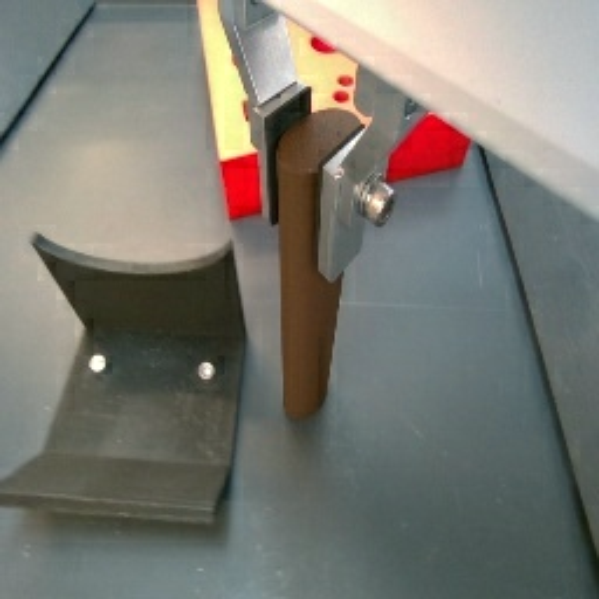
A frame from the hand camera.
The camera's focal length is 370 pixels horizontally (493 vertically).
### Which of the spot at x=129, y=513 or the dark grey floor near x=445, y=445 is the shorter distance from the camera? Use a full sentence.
Between the spot at x=129, y=513 and the dark grey floor near x=445, y=445, the lens is nearest to the spot at x=129, y=513.

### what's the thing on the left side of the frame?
It's a dark bracket-like holder with a curved upright edge, fixed down with two screws.

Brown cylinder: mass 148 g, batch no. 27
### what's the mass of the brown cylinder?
148 g

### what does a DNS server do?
It translates domain names into IP addresses so computers can find each other on a network.

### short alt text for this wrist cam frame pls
Gripper holding a brown cylinder upright

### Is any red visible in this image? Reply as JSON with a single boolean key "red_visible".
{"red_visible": true}

